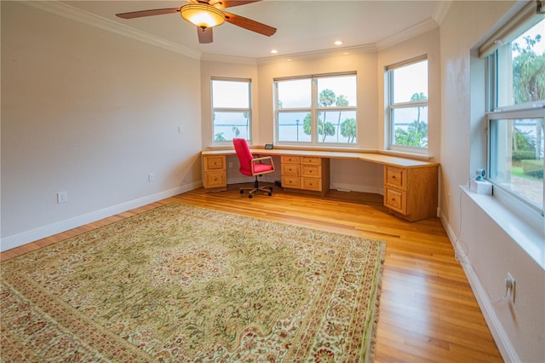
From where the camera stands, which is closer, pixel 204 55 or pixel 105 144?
pixel 105 144

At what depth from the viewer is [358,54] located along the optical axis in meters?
4.90

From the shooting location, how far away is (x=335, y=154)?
4.81 meters

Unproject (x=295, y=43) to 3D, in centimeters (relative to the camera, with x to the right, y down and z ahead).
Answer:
(37, -227, 471)

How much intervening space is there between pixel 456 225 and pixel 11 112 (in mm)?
4558

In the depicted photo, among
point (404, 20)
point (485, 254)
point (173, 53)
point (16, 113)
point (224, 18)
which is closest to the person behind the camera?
point (485, 254)

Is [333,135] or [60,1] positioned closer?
[60,1]

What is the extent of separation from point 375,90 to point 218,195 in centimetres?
324

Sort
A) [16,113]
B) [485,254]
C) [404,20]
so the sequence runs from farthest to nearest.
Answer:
[404,20] > [16,113] > [485,254]

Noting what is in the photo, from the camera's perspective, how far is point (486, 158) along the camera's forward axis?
2.19 meters

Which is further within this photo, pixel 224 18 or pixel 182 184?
pixel 182 184

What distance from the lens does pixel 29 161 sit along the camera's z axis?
3.07m

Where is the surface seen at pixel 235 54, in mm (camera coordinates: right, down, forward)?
(-698, -2398, 5379)

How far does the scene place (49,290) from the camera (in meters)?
2.14

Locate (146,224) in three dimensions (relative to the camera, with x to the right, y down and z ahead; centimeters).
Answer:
(-157, 54, 356)

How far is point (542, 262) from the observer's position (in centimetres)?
109

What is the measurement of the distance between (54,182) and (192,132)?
2.48 metres

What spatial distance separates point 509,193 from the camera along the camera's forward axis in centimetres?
177

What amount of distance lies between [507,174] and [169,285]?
251 cm

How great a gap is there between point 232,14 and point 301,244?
2.21 meters

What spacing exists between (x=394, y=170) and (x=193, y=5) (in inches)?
116

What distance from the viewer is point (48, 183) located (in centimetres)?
326

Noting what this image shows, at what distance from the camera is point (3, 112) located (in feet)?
9.34
